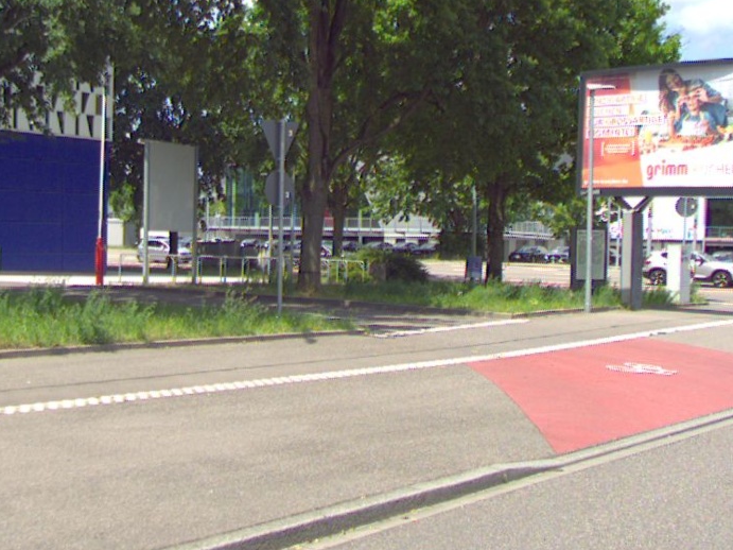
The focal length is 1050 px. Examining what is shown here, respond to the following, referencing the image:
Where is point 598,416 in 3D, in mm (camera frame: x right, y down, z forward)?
(2074, 1246, 10280)

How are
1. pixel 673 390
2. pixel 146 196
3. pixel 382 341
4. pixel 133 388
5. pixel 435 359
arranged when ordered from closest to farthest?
pixel 133 388 < pixel 673 390 < pixel 435 359 < pixel 382 341 < pixel 146 196

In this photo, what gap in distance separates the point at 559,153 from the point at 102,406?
34.7m

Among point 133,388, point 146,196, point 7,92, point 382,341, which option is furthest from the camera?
point 146,196

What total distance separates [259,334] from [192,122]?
34800mm

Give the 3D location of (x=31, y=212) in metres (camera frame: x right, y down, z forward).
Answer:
(-11.34, -2.01, 34.41)

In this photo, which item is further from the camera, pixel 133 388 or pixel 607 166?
pixel 607 166

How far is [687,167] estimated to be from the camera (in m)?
24.6

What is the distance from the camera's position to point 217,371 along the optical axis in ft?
36.8

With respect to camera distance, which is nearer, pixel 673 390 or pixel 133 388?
pixel 133 388

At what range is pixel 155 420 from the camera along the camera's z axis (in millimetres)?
8024

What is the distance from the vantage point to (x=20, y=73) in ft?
59.5

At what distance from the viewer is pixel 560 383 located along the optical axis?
12.2 metres

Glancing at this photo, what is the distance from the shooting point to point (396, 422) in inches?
356

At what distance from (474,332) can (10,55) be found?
8498 millimetres

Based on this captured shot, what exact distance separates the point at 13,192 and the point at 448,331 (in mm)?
21292

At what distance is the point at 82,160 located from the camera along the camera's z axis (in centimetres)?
3635

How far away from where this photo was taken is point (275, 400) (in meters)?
9.60

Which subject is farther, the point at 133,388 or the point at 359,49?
the point at 359,49

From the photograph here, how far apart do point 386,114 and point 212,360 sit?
2208 centimetres

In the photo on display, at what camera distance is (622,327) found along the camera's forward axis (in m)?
19.3

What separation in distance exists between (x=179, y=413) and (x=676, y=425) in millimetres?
4609

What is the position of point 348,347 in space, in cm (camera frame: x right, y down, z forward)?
(-27, 93, 1422)
